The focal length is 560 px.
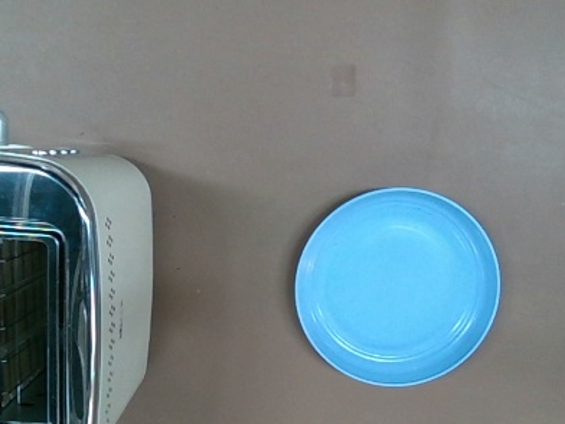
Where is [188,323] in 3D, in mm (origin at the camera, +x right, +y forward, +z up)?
(-96, 565, -114)

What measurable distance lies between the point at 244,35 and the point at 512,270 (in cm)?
34.9

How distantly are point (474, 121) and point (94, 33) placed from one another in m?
0.371

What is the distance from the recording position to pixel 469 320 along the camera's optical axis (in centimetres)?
55.2

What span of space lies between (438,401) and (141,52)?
45.9 cm

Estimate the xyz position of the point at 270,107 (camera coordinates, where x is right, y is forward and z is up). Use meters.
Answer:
(-0.012, 0.538, 0.099)

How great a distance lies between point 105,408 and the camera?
41.5 centimetres

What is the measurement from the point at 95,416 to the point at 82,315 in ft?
0.256

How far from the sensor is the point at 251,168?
1.789 feet

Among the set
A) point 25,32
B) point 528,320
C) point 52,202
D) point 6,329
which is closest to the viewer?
point 52,202

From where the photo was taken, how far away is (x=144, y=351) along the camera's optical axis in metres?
0.534

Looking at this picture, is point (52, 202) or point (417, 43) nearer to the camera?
point (52, 202)

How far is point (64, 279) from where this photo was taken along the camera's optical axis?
1.233 feet

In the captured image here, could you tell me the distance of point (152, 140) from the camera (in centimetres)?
54.2

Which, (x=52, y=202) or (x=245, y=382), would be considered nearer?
(x=52, y=202)

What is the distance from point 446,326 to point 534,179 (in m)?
0.168

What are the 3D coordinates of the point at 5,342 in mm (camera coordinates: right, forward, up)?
(-198, 391, -93)

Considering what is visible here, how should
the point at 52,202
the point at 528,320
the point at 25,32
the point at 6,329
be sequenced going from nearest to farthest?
the point at 52,202, the point at 6,329, the point at 25,32, the point at 528,320

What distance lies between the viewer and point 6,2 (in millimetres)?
526

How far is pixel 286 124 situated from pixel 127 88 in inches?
6.10

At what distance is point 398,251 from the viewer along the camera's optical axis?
550 mm

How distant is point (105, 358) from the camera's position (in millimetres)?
403

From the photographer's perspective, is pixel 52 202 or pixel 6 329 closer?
pixel 52 202
